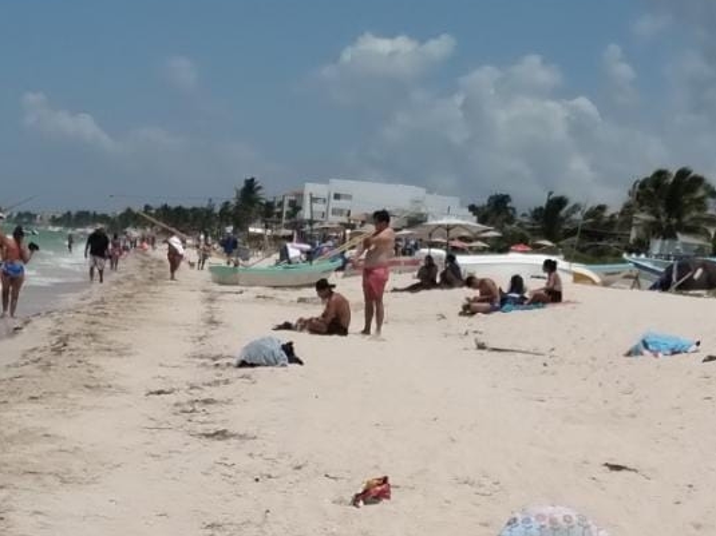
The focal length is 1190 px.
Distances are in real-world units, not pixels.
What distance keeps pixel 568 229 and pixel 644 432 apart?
166 ft

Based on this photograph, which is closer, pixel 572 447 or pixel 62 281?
pixel 572 447

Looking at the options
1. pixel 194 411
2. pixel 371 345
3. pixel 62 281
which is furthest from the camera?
pixel 62 281

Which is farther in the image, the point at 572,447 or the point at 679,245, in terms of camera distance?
the point at 679,245

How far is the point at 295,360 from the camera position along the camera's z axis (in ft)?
39.4

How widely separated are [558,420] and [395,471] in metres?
2.97

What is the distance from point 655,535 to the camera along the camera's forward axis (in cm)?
625

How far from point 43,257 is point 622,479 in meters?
61.3

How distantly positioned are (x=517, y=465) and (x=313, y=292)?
24.3 metres

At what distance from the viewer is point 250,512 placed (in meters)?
6.31

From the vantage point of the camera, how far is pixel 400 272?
35.4m

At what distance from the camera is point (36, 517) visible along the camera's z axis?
581 centimetres

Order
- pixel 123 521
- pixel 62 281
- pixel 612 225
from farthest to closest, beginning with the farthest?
pixel 612 225 > pixel 62 281 > pixel 123 521

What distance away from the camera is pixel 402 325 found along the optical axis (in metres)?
19.4

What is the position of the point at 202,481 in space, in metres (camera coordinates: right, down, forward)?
(-0.90, 1.25, 6.95)

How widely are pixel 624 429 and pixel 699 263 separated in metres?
20.0

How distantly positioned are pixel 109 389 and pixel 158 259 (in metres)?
52.7

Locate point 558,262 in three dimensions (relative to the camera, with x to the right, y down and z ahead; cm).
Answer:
(484, -12, 2840)

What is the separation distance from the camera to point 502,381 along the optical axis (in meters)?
12.7

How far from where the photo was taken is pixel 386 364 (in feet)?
42.0

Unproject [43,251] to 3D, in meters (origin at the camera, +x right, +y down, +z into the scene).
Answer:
(-19.89, -0.98, 76.77)

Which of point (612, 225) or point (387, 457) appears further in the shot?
point (612, 225)

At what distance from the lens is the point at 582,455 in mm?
8307
